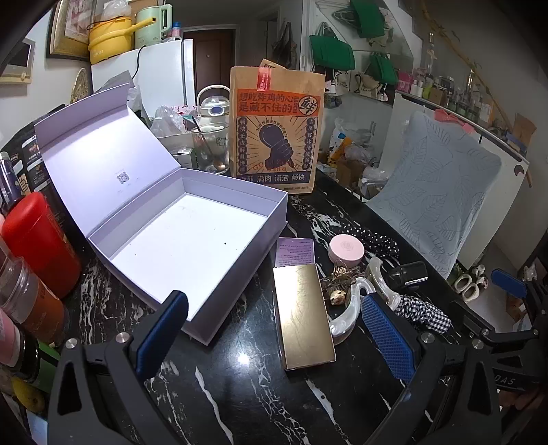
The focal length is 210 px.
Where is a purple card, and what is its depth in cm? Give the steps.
Location: (295, 246)
Opposite edges: (275, 252), (314, 249)
Size in pixels = √((314 − 275)² + (252 − 249)²) = 39 px
Real size ≈ 5.1 cm
Distance from the camera = focal length × real size / size in pixels = 210 × 5.1 / 39 = 27.5 cm
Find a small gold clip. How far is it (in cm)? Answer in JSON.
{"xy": [343, 274], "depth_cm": 22.5}
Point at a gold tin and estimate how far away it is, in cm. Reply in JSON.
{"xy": [303, 315], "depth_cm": 17.7}
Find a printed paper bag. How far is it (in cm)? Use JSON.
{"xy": [277, 129], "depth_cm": 31.5}
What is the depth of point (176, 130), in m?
0.433
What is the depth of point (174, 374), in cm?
16.1
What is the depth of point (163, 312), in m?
0.081
